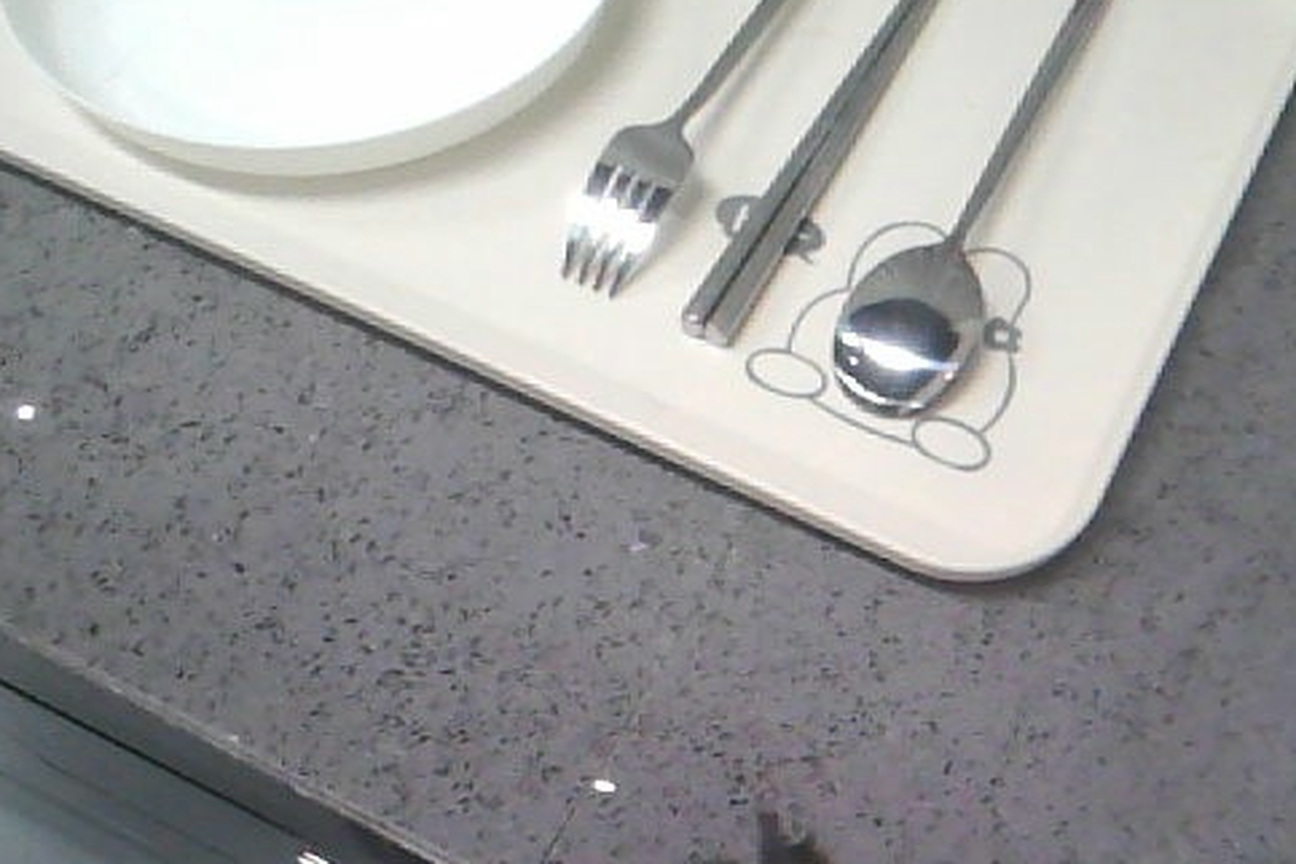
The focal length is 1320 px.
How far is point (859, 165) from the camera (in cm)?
37.9
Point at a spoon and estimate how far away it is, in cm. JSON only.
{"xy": [913, 320], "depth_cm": 34.0}
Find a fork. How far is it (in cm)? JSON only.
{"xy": [645, 165], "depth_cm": 36.1}
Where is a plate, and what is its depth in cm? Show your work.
Position in the image: (275, 79)
Endpoints: (52, 79), (554, 79)
Span in the image = 554 - 52 = 502 px
True span ~ 14.4 cm
Distance = focal length * true span / span in the image = 1320 * 14.4 / 502 = 37.9 cm
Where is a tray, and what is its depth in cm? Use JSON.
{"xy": [1104, 232], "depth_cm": 36.8}
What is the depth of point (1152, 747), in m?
0.299
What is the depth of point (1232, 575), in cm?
31.9
